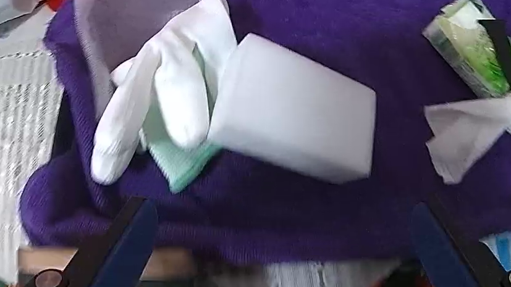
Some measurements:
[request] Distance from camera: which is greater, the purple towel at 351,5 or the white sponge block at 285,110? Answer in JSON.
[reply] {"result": "purple towel"}
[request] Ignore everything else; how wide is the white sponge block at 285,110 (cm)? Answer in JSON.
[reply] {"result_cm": 5.5}
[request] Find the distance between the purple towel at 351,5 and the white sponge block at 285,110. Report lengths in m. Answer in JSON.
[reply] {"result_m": 0.131}
